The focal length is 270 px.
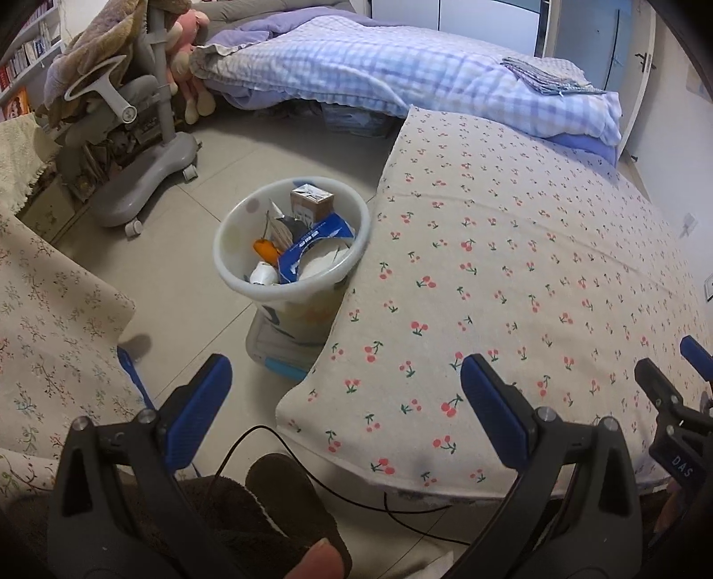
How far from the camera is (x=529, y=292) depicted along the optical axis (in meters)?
0.220

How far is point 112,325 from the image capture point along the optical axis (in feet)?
1.385

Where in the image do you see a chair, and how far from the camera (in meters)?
[165, 111], 0.818 meters

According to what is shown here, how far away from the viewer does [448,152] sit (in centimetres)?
36.0

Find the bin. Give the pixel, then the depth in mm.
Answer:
[292,240], 326 mm

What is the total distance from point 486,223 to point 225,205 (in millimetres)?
774

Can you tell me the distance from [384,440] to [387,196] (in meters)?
0.258

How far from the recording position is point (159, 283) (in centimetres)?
64.1

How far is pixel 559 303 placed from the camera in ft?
0.691

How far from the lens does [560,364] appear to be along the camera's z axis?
177 millimetres

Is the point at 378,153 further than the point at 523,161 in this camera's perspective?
Yes

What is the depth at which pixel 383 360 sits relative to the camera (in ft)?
0.660

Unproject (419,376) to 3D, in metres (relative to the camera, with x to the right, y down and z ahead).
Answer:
(0.054, 0.070, 0.188)

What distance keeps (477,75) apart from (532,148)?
22.8 centimetres

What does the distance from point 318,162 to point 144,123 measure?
3.816 ft

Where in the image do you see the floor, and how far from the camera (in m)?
(187, 267), 0.666 m

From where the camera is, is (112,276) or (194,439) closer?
(194,439)

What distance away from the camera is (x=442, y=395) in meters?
0.178

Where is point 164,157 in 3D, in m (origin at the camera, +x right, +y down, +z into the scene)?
(-0.732, -0.497, 0.850)

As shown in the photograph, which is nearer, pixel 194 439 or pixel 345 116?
pixel 194 439
